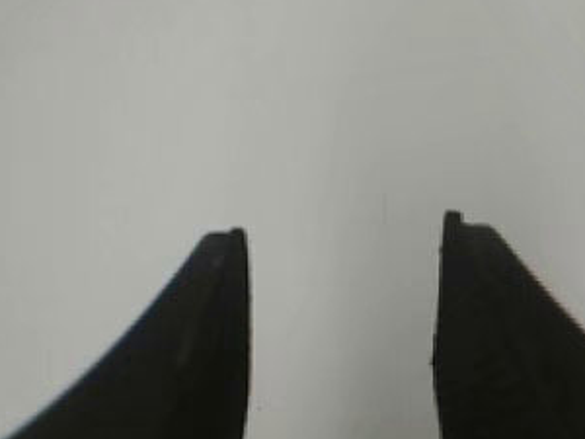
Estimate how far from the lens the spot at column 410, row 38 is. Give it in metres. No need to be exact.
0.40 metres.
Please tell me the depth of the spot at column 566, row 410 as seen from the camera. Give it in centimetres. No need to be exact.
8 centimetres.
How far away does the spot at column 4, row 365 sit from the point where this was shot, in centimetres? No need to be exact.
35 centimetres.
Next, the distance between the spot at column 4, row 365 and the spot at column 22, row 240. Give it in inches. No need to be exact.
2 inches.
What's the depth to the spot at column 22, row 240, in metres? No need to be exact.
0.37 metres.
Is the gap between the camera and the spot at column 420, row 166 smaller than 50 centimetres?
Yep.
